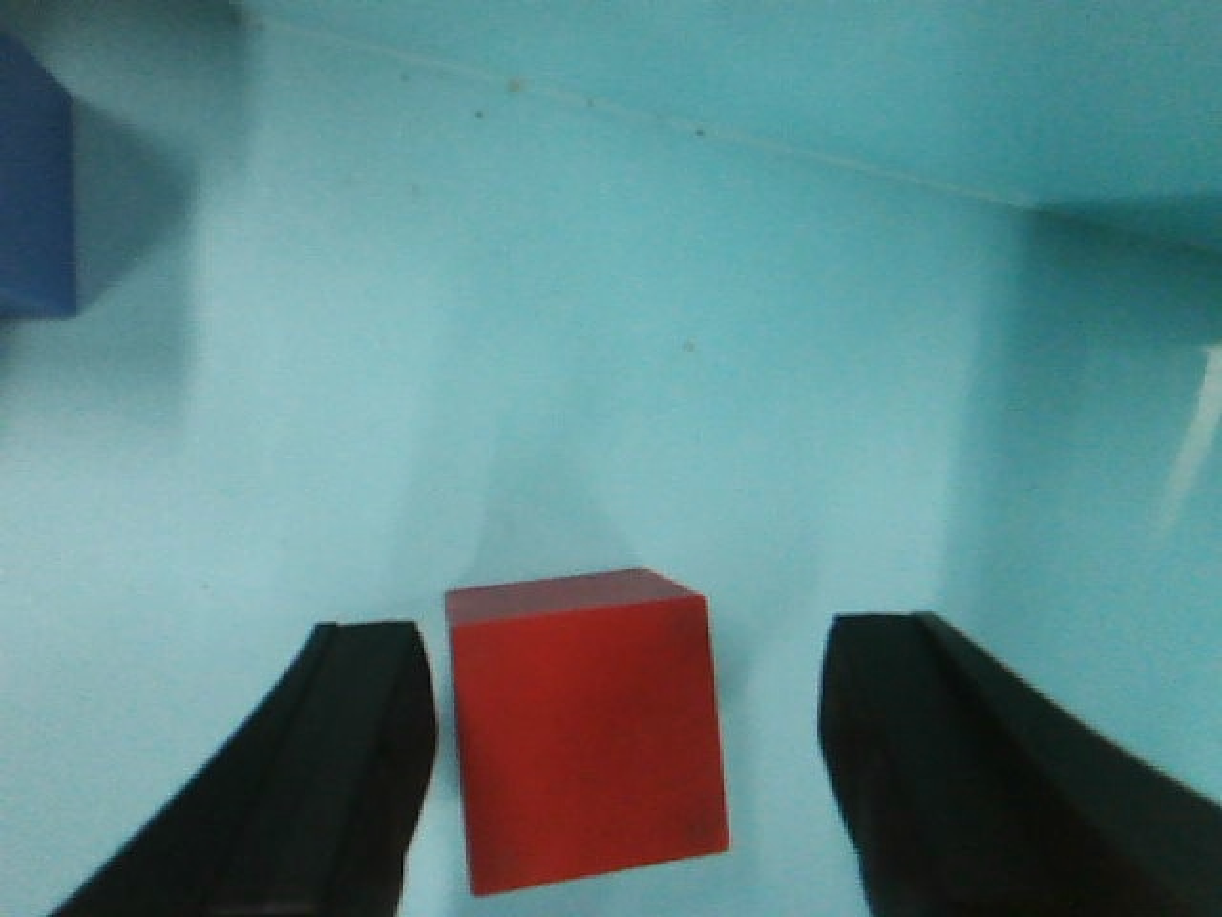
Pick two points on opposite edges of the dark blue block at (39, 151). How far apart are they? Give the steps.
True size ≈ 3.6 cm
Endpoints: (39, 62), (39, 318)
Size in the image = 318 - 62 = 256 px
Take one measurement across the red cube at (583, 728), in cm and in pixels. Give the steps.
True size ≈ 3.6 cm
Endpoints: (459, 741), (719, 716)
Size in the image = √((719 - 459)² + (741 - 716)²) = 261 px
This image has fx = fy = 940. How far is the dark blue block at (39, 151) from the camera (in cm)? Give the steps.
Distance from the camera = focal length × true size / size in the image = 940 × 3.6 / 256 = 13.2 cm
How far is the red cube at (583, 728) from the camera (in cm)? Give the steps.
Distance from the camera = focal length × true size / size in the image = 940 × 3.6 / 261 = 13.0 cm
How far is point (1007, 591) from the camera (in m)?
0.18
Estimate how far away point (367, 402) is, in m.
0.16
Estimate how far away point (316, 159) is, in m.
0.16
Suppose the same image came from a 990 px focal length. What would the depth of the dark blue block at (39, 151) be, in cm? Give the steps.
Distance from the camera = focal length × true size / size in the image = 990 × 3.6 / 256 = 13.9 cm
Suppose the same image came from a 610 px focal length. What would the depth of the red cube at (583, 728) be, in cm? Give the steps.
Distance from the camera = focal length × true size / size in the image = 610 × 3.6 / 261 = 8.4 cm
